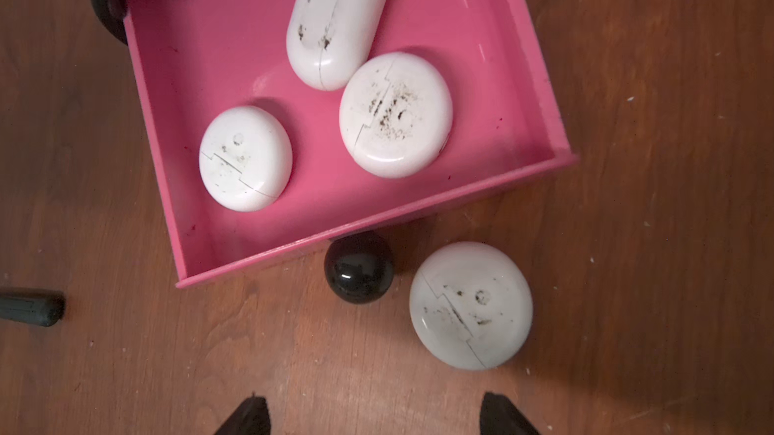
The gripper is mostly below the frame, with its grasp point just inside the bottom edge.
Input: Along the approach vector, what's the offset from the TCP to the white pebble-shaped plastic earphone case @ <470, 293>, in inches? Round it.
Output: 2 inches
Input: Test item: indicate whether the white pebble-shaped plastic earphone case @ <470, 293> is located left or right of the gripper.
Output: right
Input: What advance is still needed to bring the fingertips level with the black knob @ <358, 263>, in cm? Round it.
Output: 5 centimetres
